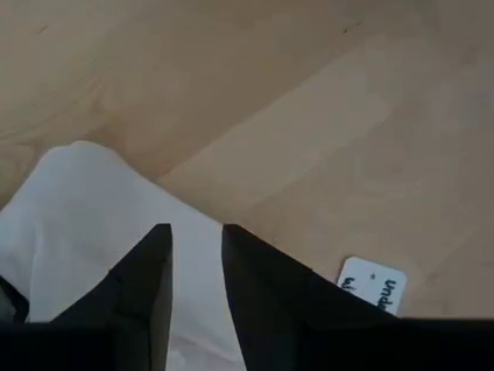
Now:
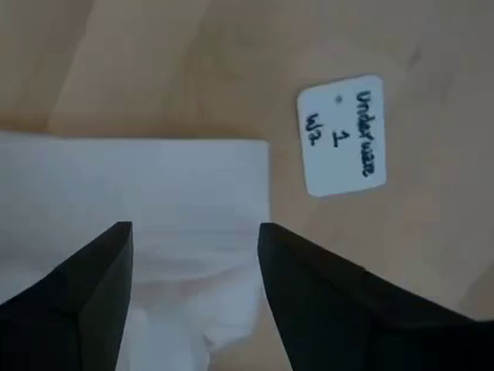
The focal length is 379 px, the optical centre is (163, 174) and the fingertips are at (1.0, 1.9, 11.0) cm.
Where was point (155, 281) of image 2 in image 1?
[193, 341]
